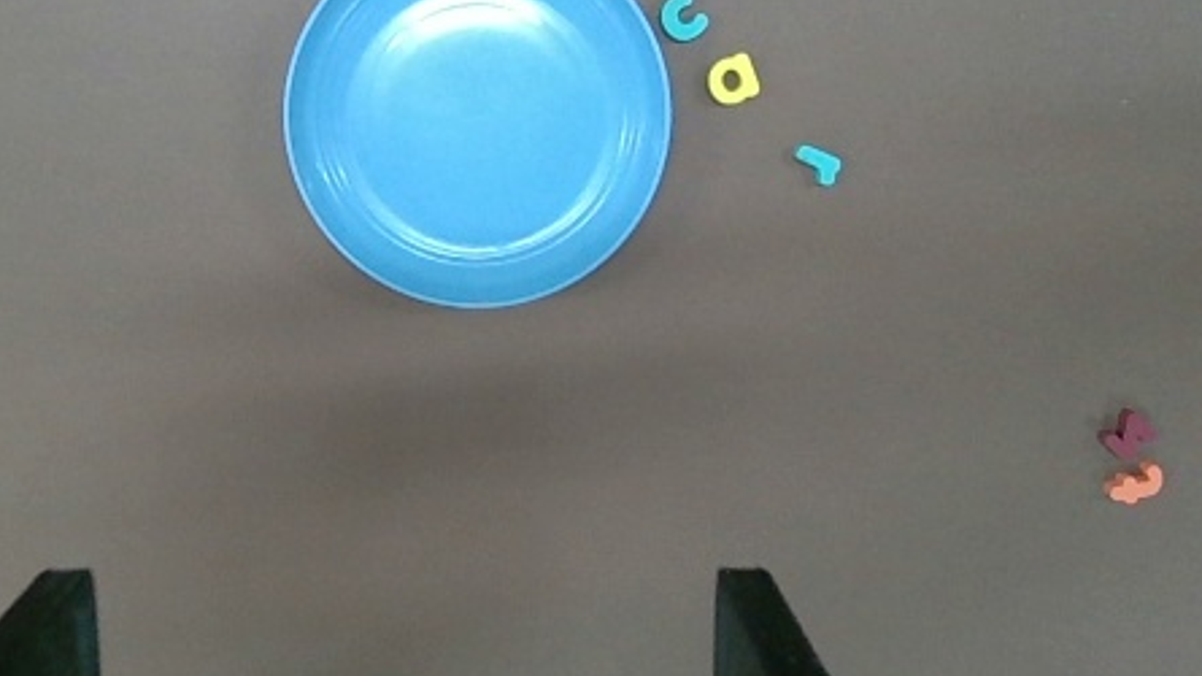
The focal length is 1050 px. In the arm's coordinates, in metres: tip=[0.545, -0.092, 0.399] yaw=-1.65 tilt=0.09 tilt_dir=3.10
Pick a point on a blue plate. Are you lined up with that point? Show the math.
Blue plate: at (476, 77)
Where the gripper would land: (453, 178)
Offset right in the picture ≈ 0.014 m
Offset up in the picture ≈ 0.053 m
Picture right, in the arm's axes = (cos(yaw), sin(yaw)) = (cos(-1.65), sin(-1.65)) = (-0.079, -0.997)
Picture up, in the arm's axes = (-sin(yaw), cos(yaw)) = (0.997, -0.079)
Move = offset right × picture right + offset up × picture up = 0.014 × (-0.079, -0.997) + 0.053 × (0.997, -0.079) = (0.052, -0.018) m
Goal = tip + move = (0.545, -0.092) + (0.052, -0.018) = (0.597, -0.110) m
Length of the move = √(0.052² + (-0.018)²) = 0.055 m
Lined up (within 0.02 m)? 0.055 ≥ 0.02, so no
